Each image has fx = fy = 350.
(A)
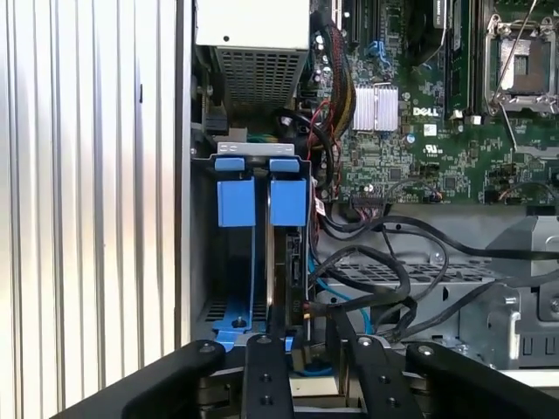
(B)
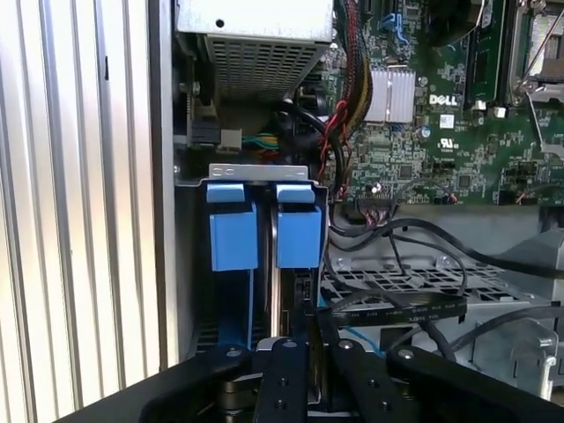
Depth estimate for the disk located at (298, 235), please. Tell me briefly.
Roughly 16.0 centimetres from the viewpoint.

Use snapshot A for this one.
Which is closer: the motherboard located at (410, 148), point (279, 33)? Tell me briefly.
Looks like point (279, 33).

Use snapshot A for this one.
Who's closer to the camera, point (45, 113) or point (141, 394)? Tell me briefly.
Closer: point (141, 394)

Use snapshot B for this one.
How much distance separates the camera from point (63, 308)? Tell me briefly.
30.4 centimetres or so.

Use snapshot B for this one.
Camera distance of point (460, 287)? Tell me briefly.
It's about 25.0 centimetres away.

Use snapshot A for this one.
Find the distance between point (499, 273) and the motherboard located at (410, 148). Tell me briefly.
It's about 13.9 centimetres.

